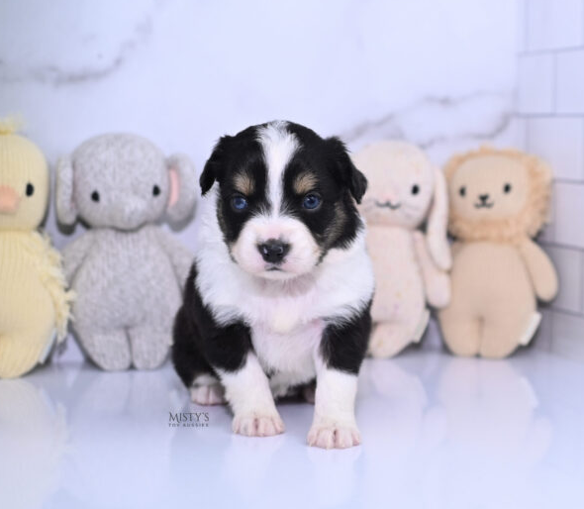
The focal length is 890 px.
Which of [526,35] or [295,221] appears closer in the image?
[295,221]

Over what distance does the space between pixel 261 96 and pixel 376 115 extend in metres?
0.39

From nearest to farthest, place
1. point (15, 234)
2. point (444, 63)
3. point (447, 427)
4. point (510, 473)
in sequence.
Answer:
point (510, 473) < point (447, 427) < point (15, 234) < point (444, 63)

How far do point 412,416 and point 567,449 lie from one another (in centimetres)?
38

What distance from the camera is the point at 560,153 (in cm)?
277

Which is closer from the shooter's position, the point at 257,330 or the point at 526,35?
the point at 257,330

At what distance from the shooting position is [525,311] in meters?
2.73

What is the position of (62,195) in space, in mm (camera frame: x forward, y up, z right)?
(2504, 166, -644)

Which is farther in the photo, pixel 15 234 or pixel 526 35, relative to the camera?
pixel 526 35

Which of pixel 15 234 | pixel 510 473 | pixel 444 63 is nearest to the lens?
pixel 510 473

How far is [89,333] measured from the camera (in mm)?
2569

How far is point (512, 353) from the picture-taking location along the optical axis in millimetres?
2795

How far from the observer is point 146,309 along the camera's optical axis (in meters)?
2.58

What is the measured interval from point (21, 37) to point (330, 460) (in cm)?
160

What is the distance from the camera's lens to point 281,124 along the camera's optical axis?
1.88 m

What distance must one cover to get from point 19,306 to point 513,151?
1.57 meters

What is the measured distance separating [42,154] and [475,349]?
1.43 m

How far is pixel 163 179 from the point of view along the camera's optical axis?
8.48 ft

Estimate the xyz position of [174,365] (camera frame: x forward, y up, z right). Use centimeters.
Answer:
(227, -28, -30)

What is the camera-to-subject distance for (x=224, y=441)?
1.91m

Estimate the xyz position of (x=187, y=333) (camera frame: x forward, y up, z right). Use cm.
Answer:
(221, -19, -26)

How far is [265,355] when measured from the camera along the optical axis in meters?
1.99

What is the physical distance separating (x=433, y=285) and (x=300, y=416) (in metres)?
0.83
